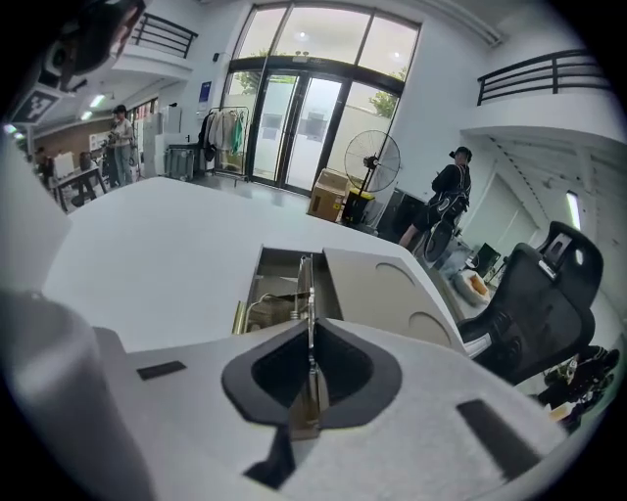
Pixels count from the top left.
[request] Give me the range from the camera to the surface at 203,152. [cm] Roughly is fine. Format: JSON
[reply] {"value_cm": 227}
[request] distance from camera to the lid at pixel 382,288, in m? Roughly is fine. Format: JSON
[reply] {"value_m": 0.20}
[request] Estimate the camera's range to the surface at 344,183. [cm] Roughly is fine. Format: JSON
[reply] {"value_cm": 235}
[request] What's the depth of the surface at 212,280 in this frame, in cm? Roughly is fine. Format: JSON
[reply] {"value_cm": 18}
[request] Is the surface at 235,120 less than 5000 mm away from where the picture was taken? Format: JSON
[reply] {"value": true}
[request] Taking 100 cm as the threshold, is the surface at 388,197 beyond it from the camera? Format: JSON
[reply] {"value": true}
